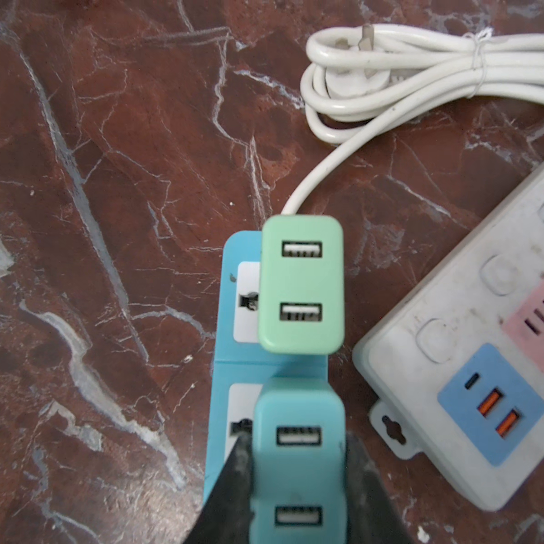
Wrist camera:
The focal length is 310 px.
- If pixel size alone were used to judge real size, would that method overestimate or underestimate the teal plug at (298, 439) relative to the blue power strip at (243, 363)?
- Overestimate.
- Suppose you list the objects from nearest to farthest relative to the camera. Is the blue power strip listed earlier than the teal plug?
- No.
